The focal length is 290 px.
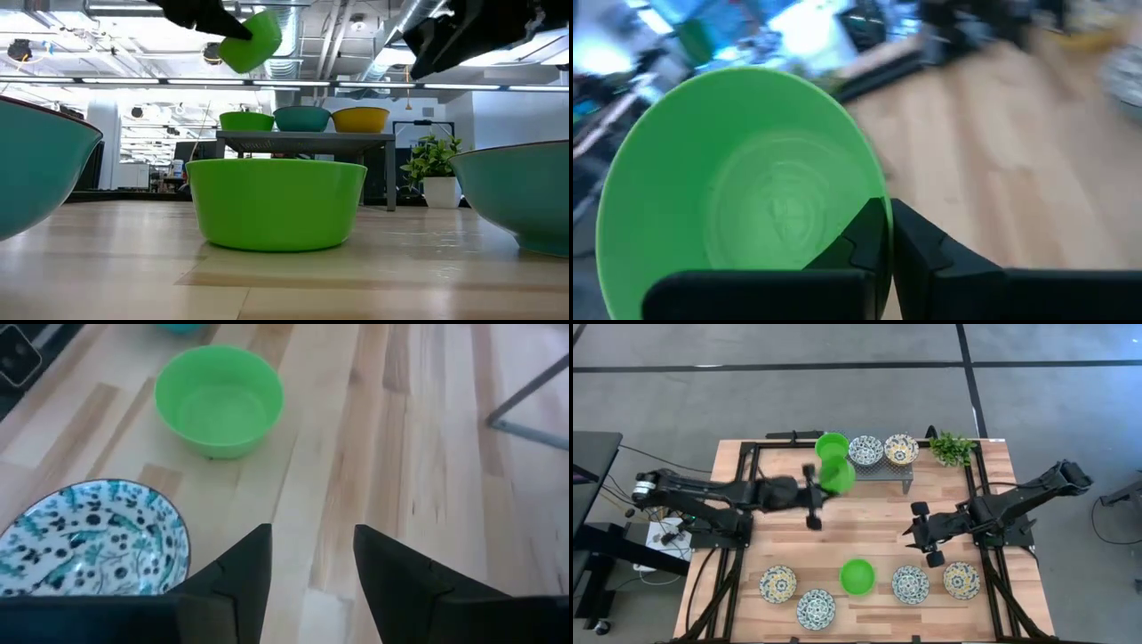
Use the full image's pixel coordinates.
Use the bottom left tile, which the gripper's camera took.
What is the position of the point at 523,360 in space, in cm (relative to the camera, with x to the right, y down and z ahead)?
(36.3, -19.3, 43.6)

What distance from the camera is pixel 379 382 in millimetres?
369

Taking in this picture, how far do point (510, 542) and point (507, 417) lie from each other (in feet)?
0.589

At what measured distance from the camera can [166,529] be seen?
222 millimetres

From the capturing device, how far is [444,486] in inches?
12.50

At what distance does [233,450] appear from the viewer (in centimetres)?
26.0

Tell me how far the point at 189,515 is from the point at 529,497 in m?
0.374

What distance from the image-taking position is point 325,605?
0.810ft

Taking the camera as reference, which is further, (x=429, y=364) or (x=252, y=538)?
(x=429, y=364)

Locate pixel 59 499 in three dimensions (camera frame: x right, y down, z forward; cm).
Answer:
(-15.8, 0.9, 19.9)

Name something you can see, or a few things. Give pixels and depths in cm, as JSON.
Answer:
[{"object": "green bowl", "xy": [219, 399], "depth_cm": 31.5}, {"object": "blue-patterned bowl", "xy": [89, 538], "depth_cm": 22.4}]

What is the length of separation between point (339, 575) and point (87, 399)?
0.307 metres

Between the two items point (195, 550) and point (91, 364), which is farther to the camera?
point (91, 364)

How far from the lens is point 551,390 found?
416mm

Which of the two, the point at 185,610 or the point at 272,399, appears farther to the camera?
the point at 272,399

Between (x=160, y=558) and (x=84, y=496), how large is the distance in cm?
7.2

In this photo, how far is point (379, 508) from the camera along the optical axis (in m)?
0.294

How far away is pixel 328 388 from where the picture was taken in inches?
13.84
